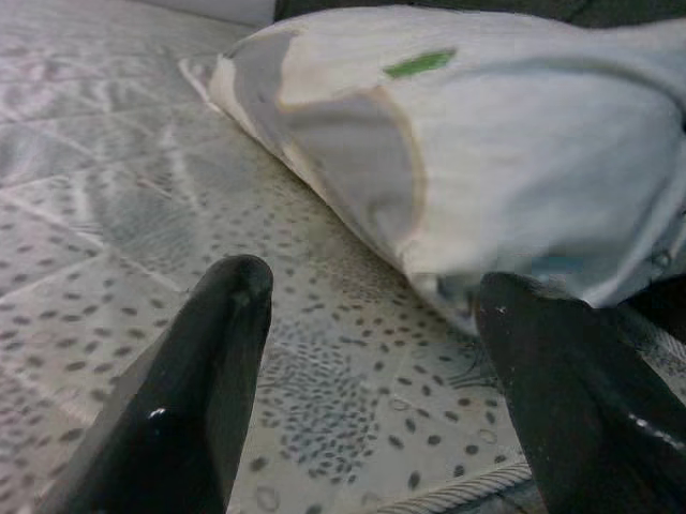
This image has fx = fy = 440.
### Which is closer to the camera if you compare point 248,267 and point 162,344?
point 162,344

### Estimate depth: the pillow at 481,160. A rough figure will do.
approx. 24 centimeters

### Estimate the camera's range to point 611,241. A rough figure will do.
approx. 23 centimeters

